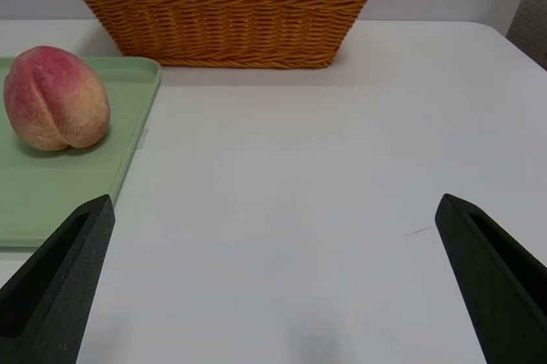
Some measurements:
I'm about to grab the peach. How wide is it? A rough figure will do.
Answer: around 69 millimeters
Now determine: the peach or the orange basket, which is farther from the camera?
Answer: the orange basket
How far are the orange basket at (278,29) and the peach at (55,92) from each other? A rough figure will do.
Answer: around 229 millimeters
